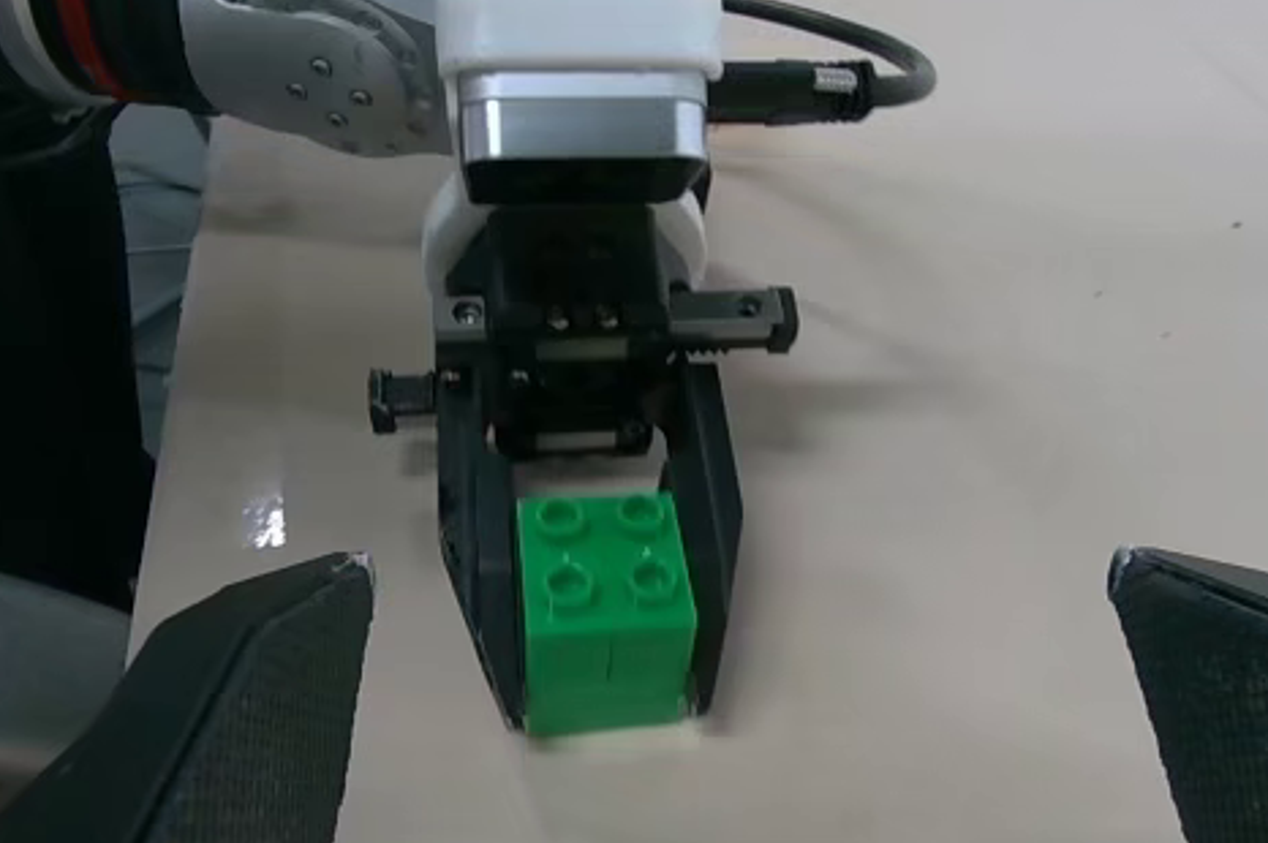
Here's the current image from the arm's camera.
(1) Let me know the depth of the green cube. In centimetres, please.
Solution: 18.6 cm.
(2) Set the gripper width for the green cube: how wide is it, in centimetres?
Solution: 3.0 cm.
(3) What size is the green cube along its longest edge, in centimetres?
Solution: 4.4 cm.
